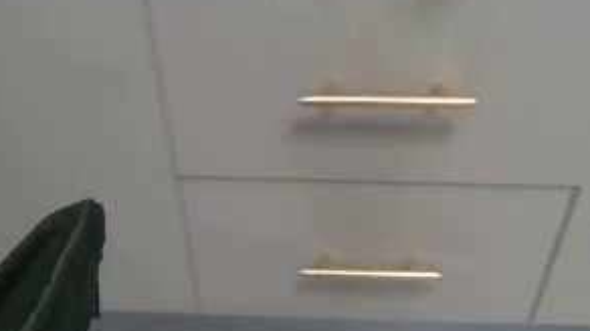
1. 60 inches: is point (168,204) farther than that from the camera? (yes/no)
No
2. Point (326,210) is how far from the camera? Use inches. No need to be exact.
Roughly 29 inches
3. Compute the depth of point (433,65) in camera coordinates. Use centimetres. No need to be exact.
Roughly 62 centimetres
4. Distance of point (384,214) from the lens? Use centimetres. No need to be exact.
Roughly 74 centimetres
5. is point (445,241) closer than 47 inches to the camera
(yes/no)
Yes
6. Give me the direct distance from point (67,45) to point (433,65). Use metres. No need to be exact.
Roughly 0.34 metres
